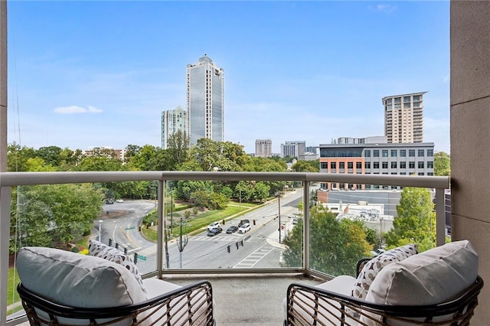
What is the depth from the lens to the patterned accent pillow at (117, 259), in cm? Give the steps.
Opposite edges: (88, 244), (142, 281)
Actual size across the line of sight ~ 32.3 cm
Size in the image = sqrt((142 - 88)**2 + (281 - 244)**2) = 65 px
Focal length ~ 270 px
Depth = focal length * actual size / size in the image = 270 * 32.3 / 65 = 134.2 cm
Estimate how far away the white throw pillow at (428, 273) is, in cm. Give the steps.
Opposite edges: (365, 299), (478, 259)
Actual size across the line of sight ~ 41.8 cm
Size in the image = sqrt((478 - 365)**2 + (299 - 259)**2) = 120 px
Depth = focal length * actual size / size in the image = 270 * 41.8 / 120 = 94.0 cm
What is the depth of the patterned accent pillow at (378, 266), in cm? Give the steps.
Opposite edges: (352, 296), (413, 244)
Actual size across the line of sight ~ 37.0 cm
Size in the image = sqrt((413 - 352)**2 + (296 - 244)**2) = 80 px
Depth = focal length * actual size / size in the image = 270 * 37.0 / 80 = 124.9 cm
